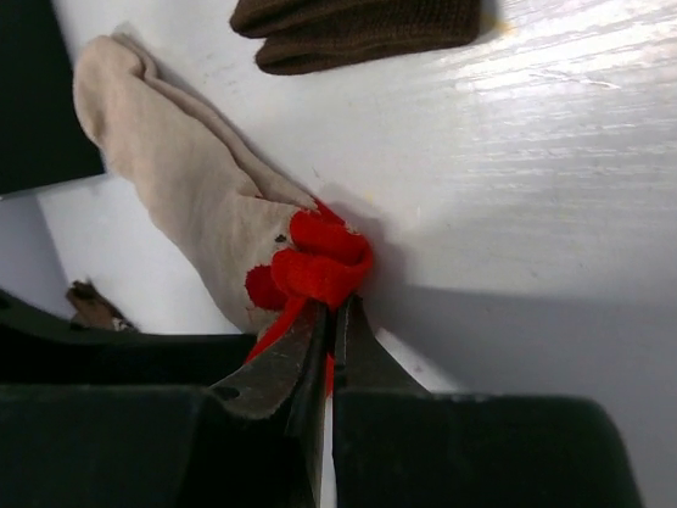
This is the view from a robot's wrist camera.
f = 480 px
distance camera pixel (126, 434)
Measure in centimetres. Answer in a sentence.

The camera is 3.3 centimeters from pixel (126, 434).

Range to pixel (275, 145), in centimetres? Tell me briefly.

About 16.3 centimeters.

How far away does pixel (494, 370) sit from the point where this was shot, in centimetres? Answer in a sentence.

Pixel (494, 370) sits about 12.0 centimeters away.

I need to know which of pixel (425, 418) and pixel (447, 284) is farther from the camera. Answer in a sentence.

Pixel (447, 284) is deeper.

Looking at this photo, is pixel (533, 102) farther from the camera than pixel (296, 288)?

no

